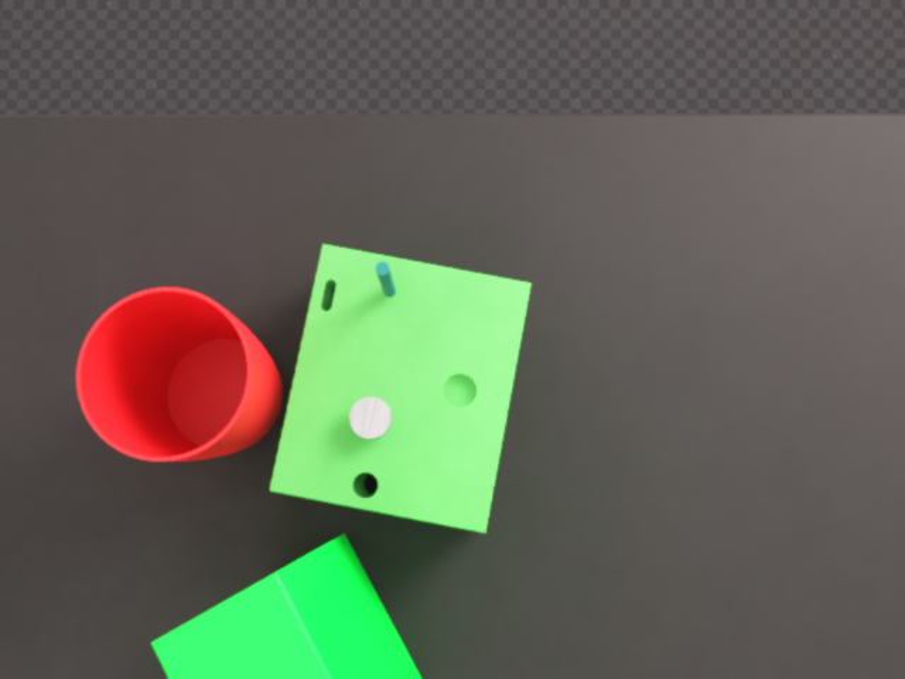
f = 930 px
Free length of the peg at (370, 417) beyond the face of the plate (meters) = 0.01
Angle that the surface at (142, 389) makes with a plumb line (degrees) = 4
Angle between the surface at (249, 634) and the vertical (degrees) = 90
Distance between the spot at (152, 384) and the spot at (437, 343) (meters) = 0.15
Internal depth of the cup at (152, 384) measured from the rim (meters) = 0.10
